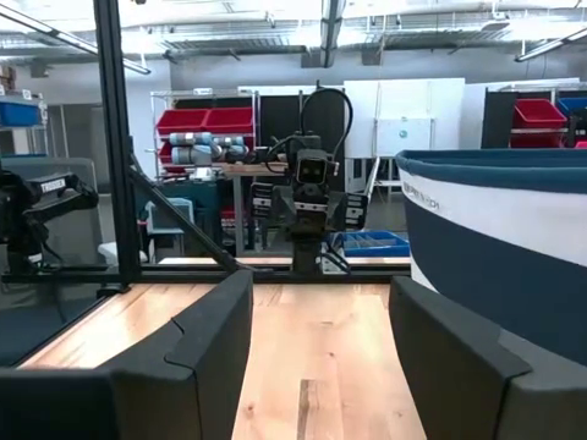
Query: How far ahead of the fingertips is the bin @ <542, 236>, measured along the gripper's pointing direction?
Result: About 64 millimeters, forward only.
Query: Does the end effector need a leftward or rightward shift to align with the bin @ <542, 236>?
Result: Looks like right.
